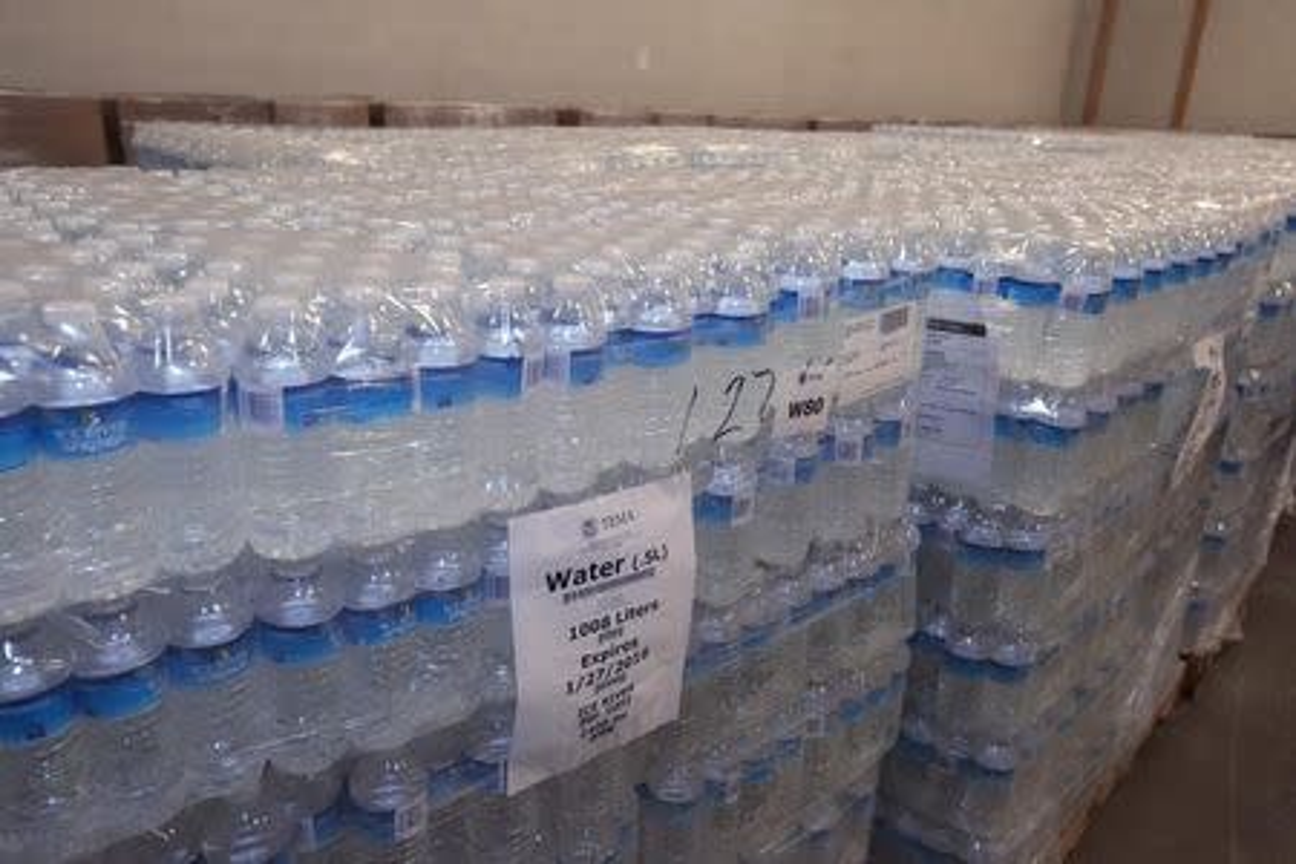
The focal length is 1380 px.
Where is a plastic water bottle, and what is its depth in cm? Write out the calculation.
Location: (90, 459)
Edge pixels: (70, 300), (108, 597)
Apparent span = √((108 − 70)² + (597 − 300)²) = 299 px
Actual span ≈ 20.5 cm
Depth = focal length × actual span / apparent span = 1380 × 20.5 / 299 = 94.6 cm
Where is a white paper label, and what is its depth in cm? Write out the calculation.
Location: (597, 623)
Edge pixels: (551, 776), (637, 488)
Apparent span = √((637 − 551)² + (776 − 488)²) = 301 px
Actual span ≈ 24.7 cm
Depth = focal length × actual span / apparent span = 1380 × 24.7 / 301 = 113.2 cm
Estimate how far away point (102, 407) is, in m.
0.915
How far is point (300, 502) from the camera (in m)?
1.037
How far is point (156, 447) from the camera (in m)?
0.973
